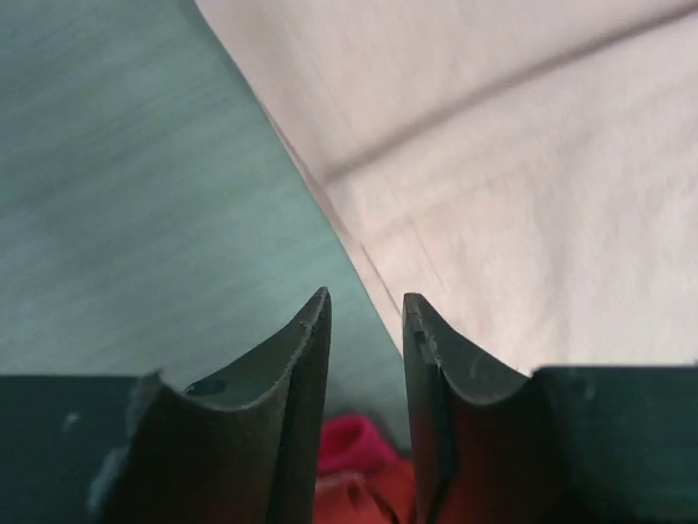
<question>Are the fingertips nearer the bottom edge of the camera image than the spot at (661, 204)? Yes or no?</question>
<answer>yes</answer>
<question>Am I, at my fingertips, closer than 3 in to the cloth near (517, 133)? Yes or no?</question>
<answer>no</answer>
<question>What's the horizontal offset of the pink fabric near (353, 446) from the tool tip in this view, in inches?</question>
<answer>0.4 in to the left</answer>
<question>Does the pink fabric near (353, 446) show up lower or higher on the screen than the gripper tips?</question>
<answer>lower</answer>
